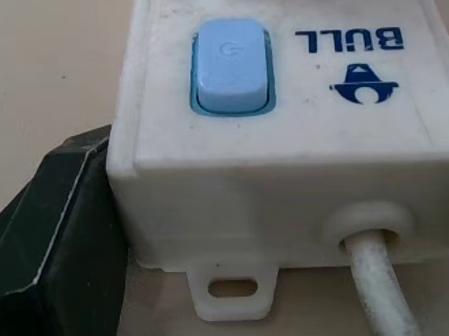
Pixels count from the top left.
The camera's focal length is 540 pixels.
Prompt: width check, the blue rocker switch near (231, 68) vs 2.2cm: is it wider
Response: no

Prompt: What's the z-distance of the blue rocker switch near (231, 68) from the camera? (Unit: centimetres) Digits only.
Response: 8.0

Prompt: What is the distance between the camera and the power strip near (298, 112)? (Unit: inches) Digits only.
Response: 3.1

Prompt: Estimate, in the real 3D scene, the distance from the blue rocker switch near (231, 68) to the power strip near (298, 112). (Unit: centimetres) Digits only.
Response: 1.2

